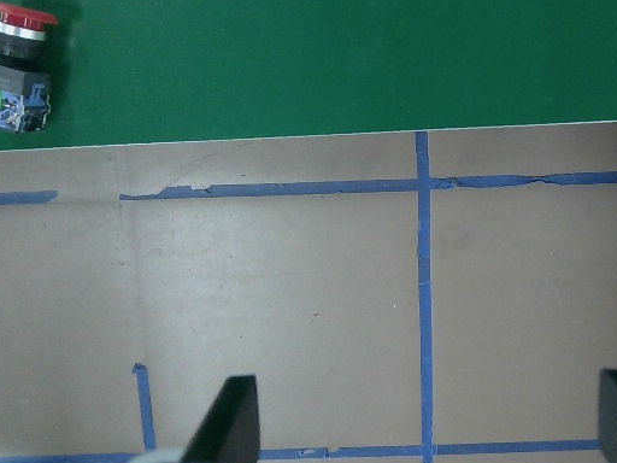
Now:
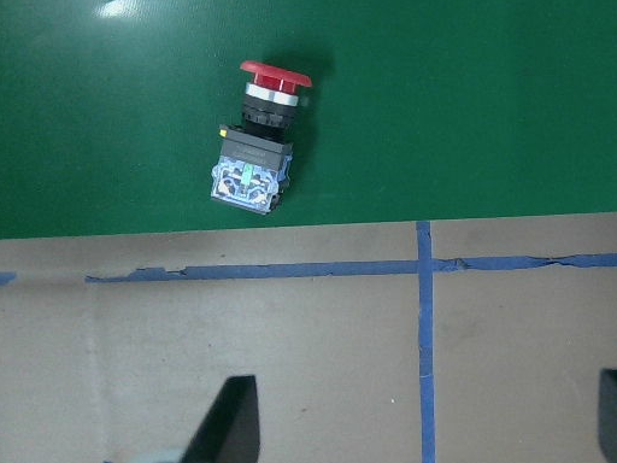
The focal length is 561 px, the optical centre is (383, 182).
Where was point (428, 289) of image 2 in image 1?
[426, 205]
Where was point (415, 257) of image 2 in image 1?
[414, 176]
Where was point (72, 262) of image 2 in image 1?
[108, 181]
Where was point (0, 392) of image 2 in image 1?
[42, 301]
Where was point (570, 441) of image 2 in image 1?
[552, 342]
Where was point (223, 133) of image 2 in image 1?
moved
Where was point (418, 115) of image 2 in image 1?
[418, 37]
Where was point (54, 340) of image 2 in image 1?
[92, 253]
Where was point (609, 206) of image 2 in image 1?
[583, 117]
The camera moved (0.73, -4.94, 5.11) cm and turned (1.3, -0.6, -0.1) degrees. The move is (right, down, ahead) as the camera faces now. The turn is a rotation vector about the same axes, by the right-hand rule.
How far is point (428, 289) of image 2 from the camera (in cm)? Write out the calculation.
In image 1: (426, 205)
Lens distortion: small
With the camera's turn undone = (426, 205) rotated by (-1.3, 0.6, 0.1) degrees = (432, 218)
Parallax in y = 218 - 289 = -71 px
Pixels from centre = 218 - 182 = 36 px
Depth = (focal length × move down - pixels from centre × move ahead) / parallax = (561 × (-4.94) - 36 × 5.11) / (-71) = (-2771.34 - 183.96) / (-71) = -2955.3 / (-71) = 41.6 cm
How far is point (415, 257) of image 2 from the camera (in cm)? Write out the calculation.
In image 1: (414, 176)
Lens distortion: small
With the camera's turn undone = (414, 176) rotated by (-1.3, 0.6, 0.1) degrees = (420, 189)
Parallax in y = 189 - 257 = -68 px
Pixels from centre = 189 - 182 = 7 px
Depth = (focal length × move down - pixels from centre × move ahead) / parallax = (561 × (-4.94) - 7 × 5.11) / (-68) = (-2771.34 - 35.77) / (-68) = -2807.11 / (-68) = 41.3 cm
